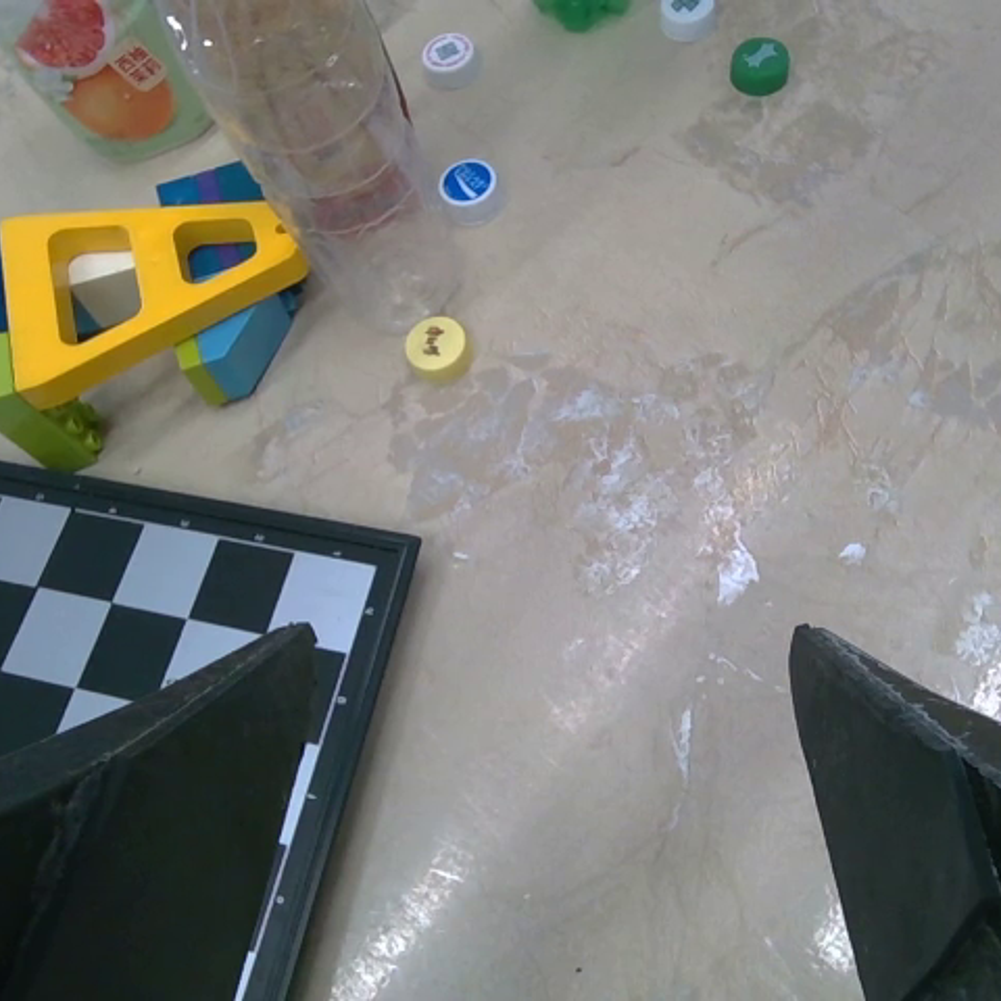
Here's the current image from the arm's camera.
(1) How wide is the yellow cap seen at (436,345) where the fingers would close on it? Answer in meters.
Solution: About 0.029 meters
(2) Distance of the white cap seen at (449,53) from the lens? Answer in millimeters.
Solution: About 439 millimeters
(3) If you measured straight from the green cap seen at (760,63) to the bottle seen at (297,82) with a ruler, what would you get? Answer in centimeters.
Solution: About 25.4 centimeters
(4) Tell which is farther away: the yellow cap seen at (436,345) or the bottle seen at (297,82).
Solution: The yellow cap
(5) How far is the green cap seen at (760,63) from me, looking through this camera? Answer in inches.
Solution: About 16.2 inches
